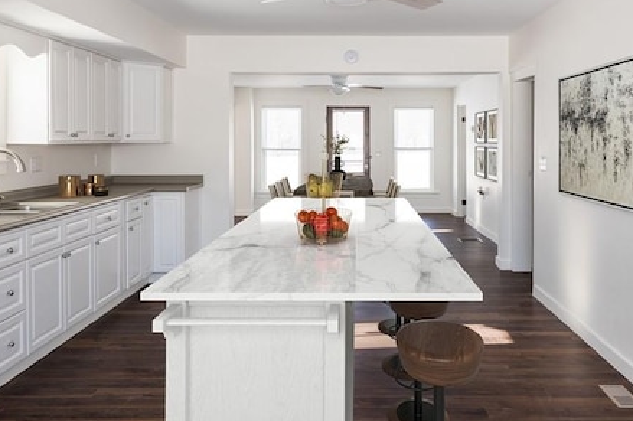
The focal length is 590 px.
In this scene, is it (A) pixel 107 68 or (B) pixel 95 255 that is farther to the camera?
(A) pixel 107 68

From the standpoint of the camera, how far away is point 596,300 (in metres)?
4.07

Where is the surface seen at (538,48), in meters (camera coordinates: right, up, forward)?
(1.90, 1.40, 5.09)

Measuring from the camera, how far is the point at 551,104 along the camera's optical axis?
4844mm

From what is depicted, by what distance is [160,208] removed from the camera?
549 centimetres

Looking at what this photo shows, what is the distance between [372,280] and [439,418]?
0.73 m

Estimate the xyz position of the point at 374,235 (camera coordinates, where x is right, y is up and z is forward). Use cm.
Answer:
(28, -12, 291)

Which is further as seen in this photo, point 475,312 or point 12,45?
point 475,312

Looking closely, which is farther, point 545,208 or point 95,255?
point 545,208

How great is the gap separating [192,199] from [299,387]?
4111 millimetres

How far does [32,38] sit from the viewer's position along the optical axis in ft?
12.7

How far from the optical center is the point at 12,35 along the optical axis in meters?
3.64

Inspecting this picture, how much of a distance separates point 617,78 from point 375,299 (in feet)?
8.65

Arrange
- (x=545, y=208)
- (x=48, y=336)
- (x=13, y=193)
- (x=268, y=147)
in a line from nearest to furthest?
1. (x=48, y=336)
2. (x=13, y=193)
3. (x=545, y=208)
4. (x=268, y=147)

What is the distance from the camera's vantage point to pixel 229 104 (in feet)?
19.8

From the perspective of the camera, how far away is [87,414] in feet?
9.77

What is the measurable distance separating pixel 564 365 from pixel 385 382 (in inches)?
46.5

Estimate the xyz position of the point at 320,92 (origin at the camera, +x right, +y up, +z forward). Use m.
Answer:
(0.07, 2.15, 10.63)

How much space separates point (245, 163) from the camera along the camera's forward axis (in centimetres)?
1033

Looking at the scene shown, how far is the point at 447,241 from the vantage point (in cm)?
816

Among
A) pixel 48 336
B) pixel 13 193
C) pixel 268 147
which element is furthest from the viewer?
pixel 268 147

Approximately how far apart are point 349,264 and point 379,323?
2104 millimetres

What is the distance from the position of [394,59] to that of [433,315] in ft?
11.7
